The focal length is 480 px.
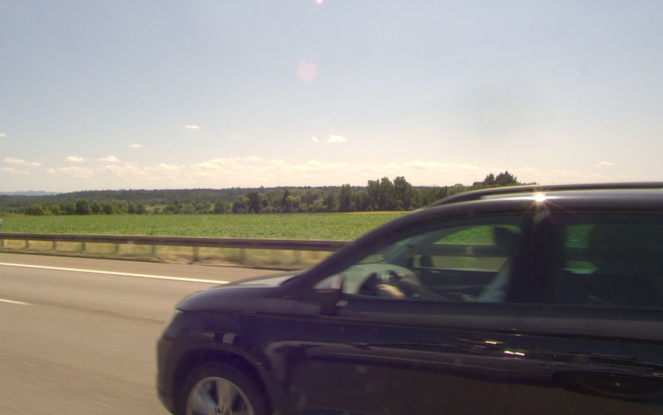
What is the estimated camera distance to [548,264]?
2.13 metres

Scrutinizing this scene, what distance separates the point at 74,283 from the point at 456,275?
973 cm

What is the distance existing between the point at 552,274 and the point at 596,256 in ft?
0.57

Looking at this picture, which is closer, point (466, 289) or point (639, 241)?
point (639, 241)

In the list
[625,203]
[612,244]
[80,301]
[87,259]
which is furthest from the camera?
[87,259]

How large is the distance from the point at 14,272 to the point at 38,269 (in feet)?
2.73

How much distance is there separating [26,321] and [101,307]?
1.30 meters

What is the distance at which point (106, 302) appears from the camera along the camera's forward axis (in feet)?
26.8

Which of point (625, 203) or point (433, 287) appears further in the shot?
point (433, 287)

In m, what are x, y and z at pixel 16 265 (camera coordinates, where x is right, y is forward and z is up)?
(-9.73, 13.90, -1.73)

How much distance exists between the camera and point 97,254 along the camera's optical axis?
17.1 meters

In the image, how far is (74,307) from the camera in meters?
7.57

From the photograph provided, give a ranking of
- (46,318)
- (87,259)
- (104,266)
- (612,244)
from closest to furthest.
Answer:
(612,244), (46,318), (104,266), (87,259)

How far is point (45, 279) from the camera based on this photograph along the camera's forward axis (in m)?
10.9

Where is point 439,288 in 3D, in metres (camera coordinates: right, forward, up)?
(0.59, 2.78, -0.44)

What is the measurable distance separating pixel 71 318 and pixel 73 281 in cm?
444

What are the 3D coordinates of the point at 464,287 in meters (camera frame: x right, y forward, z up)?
(0.75, 2.85, -0.44)

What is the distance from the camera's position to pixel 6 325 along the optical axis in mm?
6173

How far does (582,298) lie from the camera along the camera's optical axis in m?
3.38

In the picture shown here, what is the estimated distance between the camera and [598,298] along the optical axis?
3350 millimetres

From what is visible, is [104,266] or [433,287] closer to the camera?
[433,287]

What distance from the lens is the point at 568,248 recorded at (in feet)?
6.97

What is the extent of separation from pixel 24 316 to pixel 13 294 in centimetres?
239
